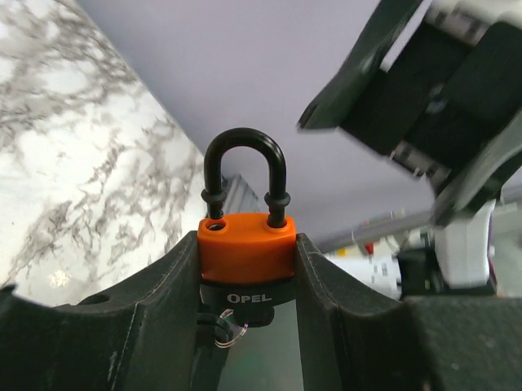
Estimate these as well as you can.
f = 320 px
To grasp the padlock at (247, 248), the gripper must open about 4.0 cm.
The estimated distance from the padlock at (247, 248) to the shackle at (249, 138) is 4.4 cm.
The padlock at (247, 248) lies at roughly 12.8 cm from the camera.
